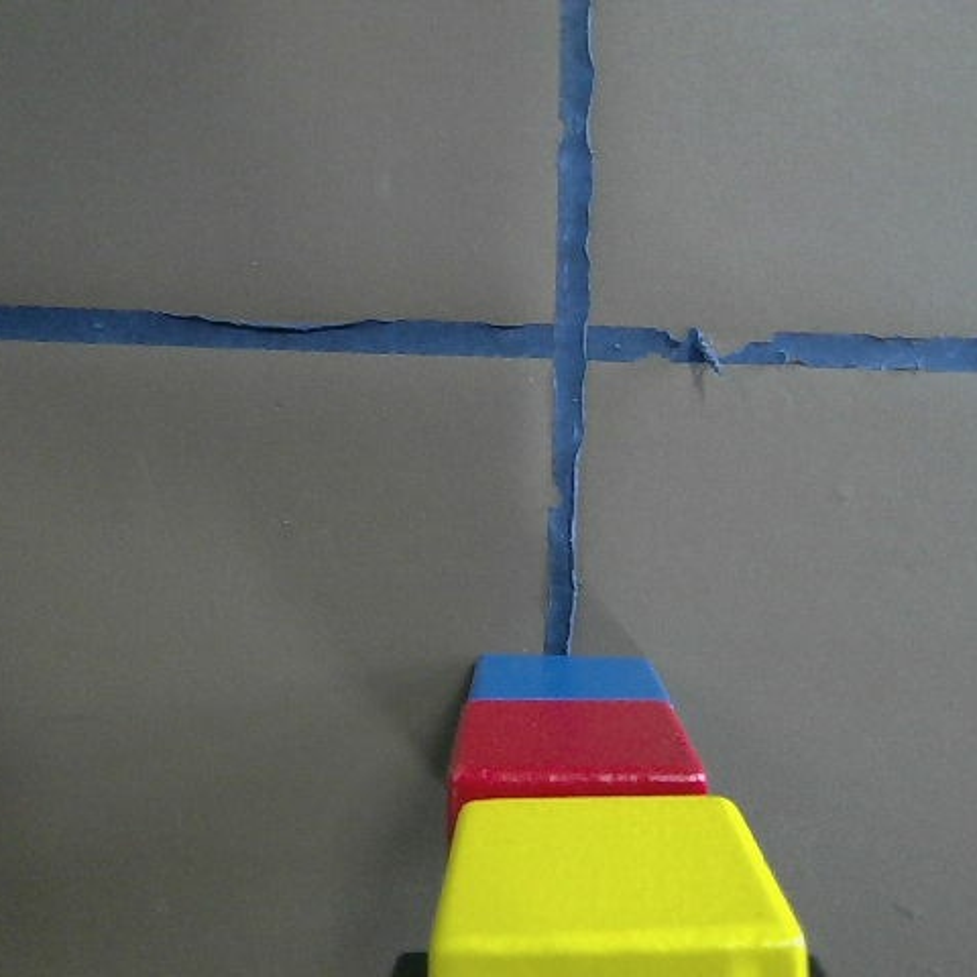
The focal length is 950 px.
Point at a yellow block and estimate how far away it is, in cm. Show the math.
Pixel: (564, 886)
Opposite edges: (444, 886), (778, 886)
Apparent span = 778 − 444 = 334 px
Real span ≈ 4.9 cm
Depth = focal length × real span ÷ apparent span = 950 × 4.9 ÷ 334 = 13.9 cm
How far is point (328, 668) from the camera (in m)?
0.274
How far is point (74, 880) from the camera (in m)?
0.276
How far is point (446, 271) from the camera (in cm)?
26.8
